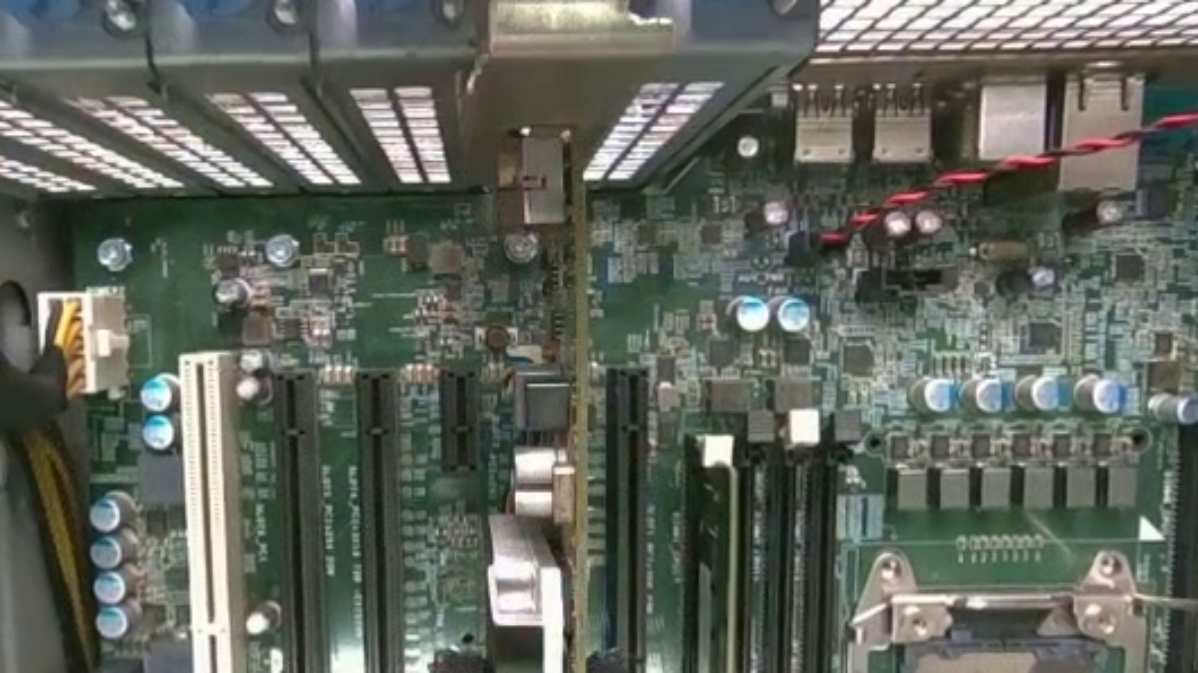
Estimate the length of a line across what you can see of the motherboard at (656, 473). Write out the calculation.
Actual size ≈ 27.5 cm
Opposite edges: (88, 435), (1175, 509)
Size in the image = √((1175 - 88)² + (509 - 435)²) = 1090 px
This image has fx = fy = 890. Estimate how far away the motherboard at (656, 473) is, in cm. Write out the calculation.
Distance from the camera = focal length × actual size / size in the image = 890 × 27.5 / 1090 = 22.5 cm
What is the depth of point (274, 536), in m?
0.225
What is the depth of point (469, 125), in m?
0.138
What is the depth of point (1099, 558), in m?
0.222
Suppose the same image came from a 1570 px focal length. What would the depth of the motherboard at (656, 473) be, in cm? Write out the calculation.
Distance from the camera = focal length × actual size / size in the image = 1570 × 27.5 / 1090 = 39.6 cm
